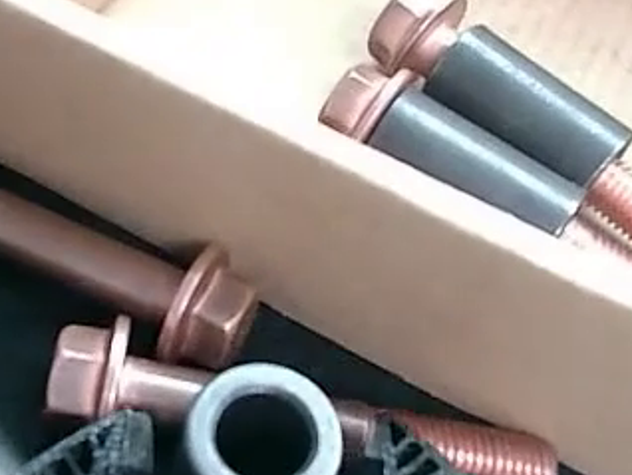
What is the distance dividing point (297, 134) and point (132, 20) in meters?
0.077

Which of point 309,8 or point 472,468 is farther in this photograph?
point 309,8

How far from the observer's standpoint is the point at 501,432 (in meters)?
0.139

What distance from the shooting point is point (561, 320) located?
118 millimetres

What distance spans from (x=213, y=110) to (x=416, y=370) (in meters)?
0.053

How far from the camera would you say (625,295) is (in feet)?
0.367

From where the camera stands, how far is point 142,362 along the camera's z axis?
0.129 meters

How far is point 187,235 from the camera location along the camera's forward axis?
141 millimetres

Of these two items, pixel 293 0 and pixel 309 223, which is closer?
pixel 309 223

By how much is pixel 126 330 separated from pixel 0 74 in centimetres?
4.2

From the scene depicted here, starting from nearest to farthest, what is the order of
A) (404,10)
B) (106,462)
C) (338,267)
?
1. (106,462)
2. (338,267)
3. (404,10)

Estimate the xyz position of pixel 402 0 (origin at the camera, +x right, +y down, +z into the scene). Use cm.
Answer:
(1.6, -4.4, 17.7)

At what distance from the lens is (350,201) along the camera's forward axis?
0.119 meters

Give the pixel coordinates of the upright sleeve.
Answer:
(263, 434)

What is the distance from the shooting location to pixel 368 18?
19.2 cm

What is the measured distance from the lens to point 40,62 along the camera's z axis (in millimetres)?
124

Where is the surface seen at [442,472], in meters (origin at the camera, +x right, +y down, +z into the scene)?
(0.016, 0.029, 0.111)

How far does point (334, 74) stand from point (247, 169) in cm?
6.4
